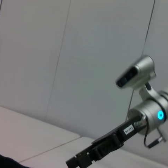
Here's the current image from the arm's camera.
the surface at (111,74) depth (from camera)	0.92 m
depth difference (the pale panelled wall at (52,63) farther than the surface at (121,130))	0.58 m
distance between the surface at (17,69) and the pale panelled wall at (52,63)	0.20 m
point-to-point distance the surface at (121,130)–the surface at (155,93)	0.13 m
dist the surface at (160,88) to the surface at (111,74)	0.21 m
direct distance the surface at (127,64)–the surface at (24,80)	0.53 m
